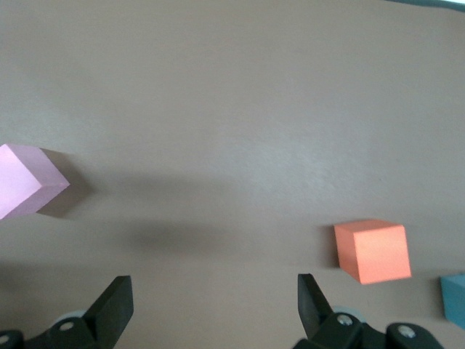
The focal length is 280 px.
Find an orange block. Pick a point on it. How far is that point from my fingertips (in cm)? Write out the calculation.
Where the fingertips would meet: pixel (215, 278), depth ≈ 16.4 cm
Orange block: pixel (373, 249), depth ≈ 31.9 cm
Ahead = object depth - fingertip depth = 31.9 - 16.4 = 15.5 cm
Right of the fingertips ≈ 17.0 cm
Down from the fingertips ≈ 2.5 cm
Distance = √(ahead² + right² + down²) = √(15.5² + 17.0² + 2.5²) = 23.1 cm
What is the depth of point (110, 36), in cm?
37.0
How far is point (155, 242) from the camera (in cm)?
37.1
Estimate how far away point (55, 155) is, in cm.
36.7
